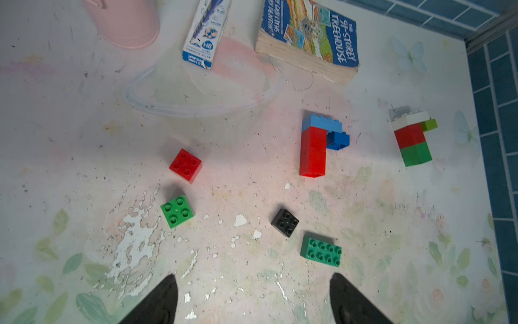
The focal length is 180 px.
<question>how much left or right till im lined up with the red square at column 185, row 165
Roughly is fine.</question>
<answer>Left: 9 cm</answer>
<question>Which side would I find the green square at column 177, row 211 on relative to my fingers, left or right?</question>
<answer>Left</answer>
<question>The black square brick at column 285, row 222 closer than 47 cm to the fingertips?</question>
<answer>Yes</answer>
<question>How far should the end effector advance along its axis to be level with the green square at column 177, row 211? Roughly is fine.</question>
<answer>13 cm</answer>
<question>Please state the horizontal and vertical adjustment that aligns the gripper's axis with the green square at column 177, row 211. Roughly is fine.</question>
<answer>Left: 10 cm, down: 6 cm</answer>
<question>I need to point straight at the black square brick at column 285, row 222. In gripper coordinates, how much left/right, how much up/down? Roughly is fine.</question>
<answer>Right: 5 cm, down: 11 cm</answer>
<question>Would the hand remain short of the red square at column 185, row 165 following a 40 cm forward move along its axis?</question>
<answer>No</answer>
